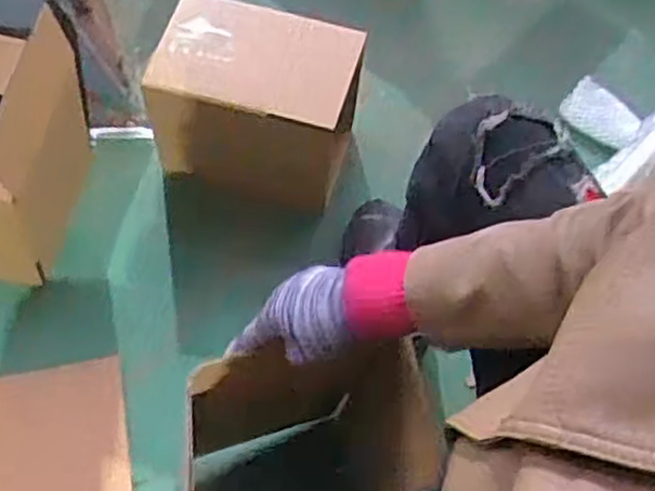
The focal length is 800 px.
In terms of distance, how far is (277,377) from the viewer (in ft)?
3.115

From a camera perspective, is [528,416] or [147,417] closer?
[528,416]

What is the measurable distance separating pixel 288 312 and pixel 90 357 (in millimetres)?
466

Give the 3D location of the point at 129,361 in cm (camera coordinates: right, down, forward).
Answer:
(-24.7, 14.5, 99.1)

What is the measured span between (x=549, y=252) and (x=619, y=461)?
10.75 inches

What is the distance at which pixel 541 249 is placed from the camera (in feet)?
1.717

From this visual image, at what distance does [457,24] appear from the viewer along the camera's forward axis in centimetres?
132.9

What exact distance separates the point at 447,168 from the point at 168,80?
1.368ft

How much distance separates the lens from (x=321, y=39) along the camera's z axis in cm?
94.7

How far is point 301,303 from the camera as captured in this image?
2.075 feet

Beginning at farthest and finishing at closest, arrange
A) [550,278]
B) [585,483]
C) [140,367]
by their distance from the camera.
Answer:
1. [140,367]
2. [550,278]
3. [585,483]

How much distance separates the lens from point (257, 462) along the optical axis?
94.5cm

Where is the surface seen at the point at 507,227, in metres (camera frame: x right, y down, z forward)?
(0.124, -0.012, 0.556)

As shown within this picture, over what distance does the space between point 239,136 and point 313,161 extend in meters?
0.115

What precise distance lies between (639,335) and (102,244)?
2.823ft

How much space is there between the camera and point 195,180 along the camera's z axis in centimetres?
108.1

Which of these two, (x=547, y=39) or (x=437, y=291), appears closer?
(x=437, y=291)

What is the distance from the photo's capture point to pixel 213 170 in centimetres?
107.9

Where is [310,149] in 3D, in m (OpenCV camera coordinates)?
(-0.024, -0.130, 1.088)

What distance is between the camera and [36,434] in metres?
0.912

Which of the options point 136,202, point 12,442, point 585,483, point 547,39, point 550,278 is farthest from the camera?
point 547,39

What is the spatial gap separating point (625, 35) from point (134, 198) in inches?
33.12

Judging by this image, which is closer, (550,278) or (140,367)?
(550,278)
